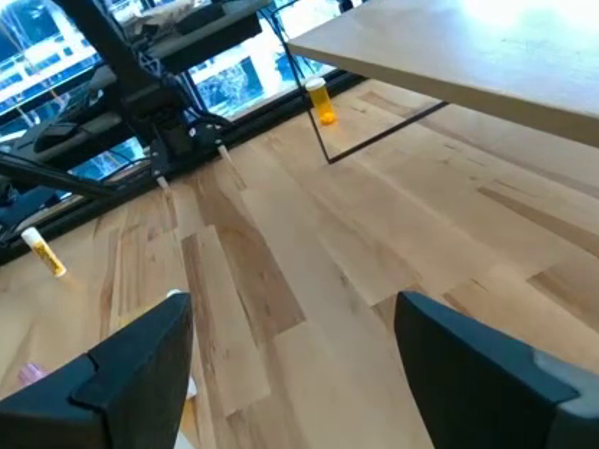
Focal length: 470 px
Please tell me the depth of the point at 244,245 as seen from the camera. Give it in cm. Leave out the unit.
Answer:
46
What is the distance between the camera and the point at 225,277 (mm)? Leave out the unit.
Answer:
430
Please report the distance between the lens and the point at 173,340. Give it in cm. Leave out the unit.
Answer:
8
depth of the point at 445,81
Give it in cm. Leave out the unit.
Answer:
24
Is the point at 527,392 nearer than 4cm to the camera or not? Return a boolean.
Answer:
False
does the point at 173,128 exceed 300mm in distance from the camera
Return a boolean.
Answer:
True
